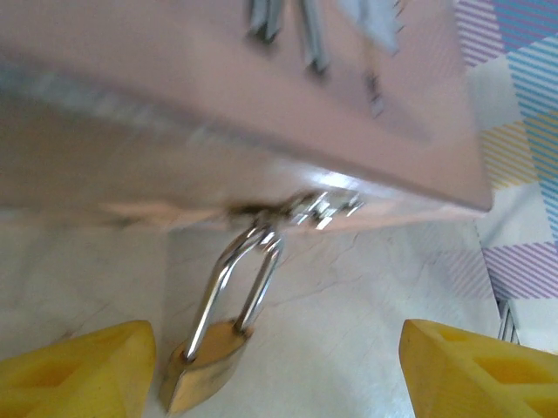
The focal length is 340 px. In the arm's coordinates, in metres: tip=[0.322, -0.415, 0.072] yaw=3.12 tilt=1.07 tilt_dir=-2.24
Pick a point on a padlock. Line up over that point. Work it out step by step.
Padlock: pixel (205, 370)
Spot straight below the gripper: (210, 336)
Gap right in the image ≈ -0.003 m
Gap up in the image ≈ -0.009 m
Image right, in the arm's axes = (cos(yaw), sin(yaw)) = (cos(3.12), sin(3.12)) = (-1.000, 0.022)
Image up, in the arm's axes = (-sin(yaw), cos(yaw)) = (-0.022, -1.000)
Move = gap right × image right + gap up × image up = -0.003 × (-1.000, 0.022) + (-0.009) × (-0.022, -1.000) = (0.003, 0.009) m
Goal = tip + move = (0.322, -0.415) + (0.003, 0.009) = (0.325, -0.406) m
Distance to move = √(0.003² + 0.009²) = 0.009 m
Lined up before moving (within 0.02 m)? 0.009 < 0.02, so yes
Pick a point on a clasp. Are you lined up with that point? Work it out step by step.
Clasp: pixel (301, 207)
Spot straight below the gripper: (210, 336)
Gap right in the image ≈ -0.019 m (measured in the arm's xy plane; from this camera angle, the point appears right of the landing spot)
Gap up in the image ≈ 0.029 m
Image right, in the arm's axes = (cos(yaw), sin(yaw)) = (cos(3.12), sin(3.12)) = (-1.000, 0.022)
Image up, in the arm's axes = (-sin(yaw), cos(yaw)) = (-0.022, -1.000)
Move = gap right × image right + gap up × image up = -0.019 × (-1.000, 0.022) + 0.029 × (-0.022, -1.000) = (0.018, -0.029) m
Goal = tip + move = (0.322, -0.415) + (0.018, -0.029) = (0.340, -0.444) m
Distance to move = √(0.018² + (-0.029)²) = 0.034 m
Lined up (within 0.02 m)? 0.034 ≥ 0.02, so no
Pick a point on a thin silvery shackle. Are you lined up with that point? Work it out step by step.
Thin silvery shackle: pixel (240, 279)
Spot straight below the gripper: (210, 336)
Gap right in the image ≈ 0.029 m
Gap up in the image ≈ 0.024 m
Image right, in the arm's axes = (cos(yaw), sin(yaw)) = (cos(3.12), sin(3.12)) = (-1.000, 0.022)
Image up, in the arm's axes = (-sin(yaw), cos(yaw)) = (-0.022, -1.000)
Move = gap right × image right + gap up × image up = 0.029 × (-1.000, 0.022) + 0.024 × (-0.022, -1.000) = (-0.030, -0.023) m
Goal = tip + move = (0.322, -0.415) + (-0.030, -0.023) = (0.292, -0.438) m
Distance to move = √((-0.030)² + (-0.023)²) = 0.038 m
Lined up (within 0.02 m)? 0.038 ≥ 0.02, so no
